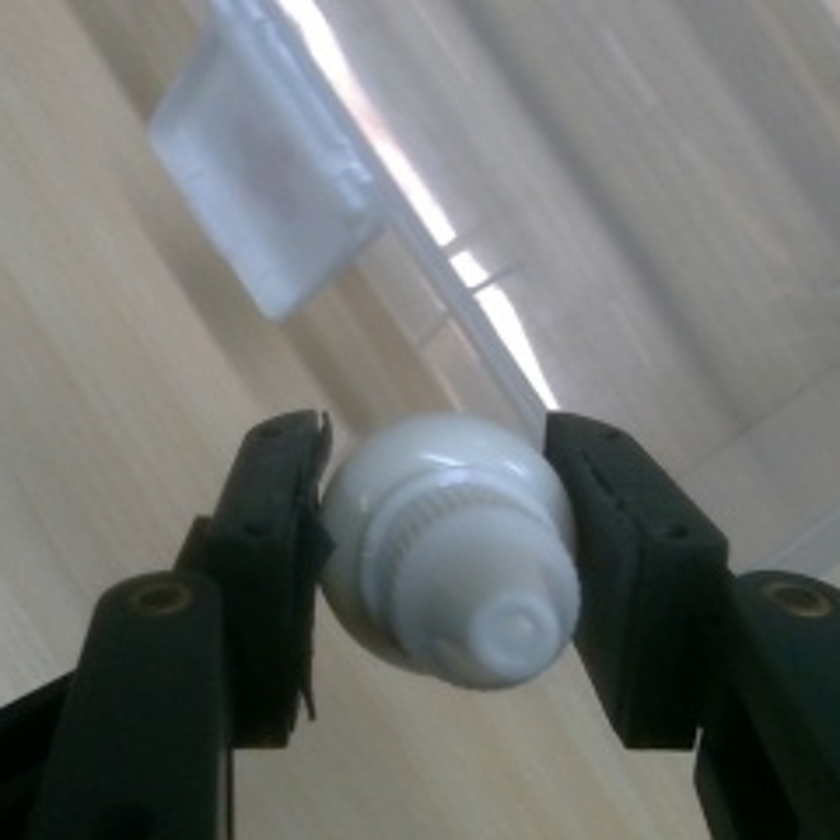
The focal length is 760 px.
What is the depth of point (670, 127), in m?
0.284
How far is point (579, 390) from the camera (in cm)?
27.7
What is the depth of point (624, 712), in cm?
7.8
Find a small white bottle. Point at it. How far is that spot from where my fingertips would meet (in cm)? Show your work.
Where the fingertips would meet: at (419, 464), depth ≈ 11.2 cm
Small white bottle: at (449, 575), depth ≈ 7.5 cm
Forward = object depth − fingertip depth = 7.5 − 11.2 = -3.7 cm
Right of the fingertips ≈ 0.0 cm
Down from the fingertips ≈ 0.9 cm
Total distance = √(forward² + right² + down²) = √((-3.7)² + 0.0² + 0.9²) = 3.8 cm
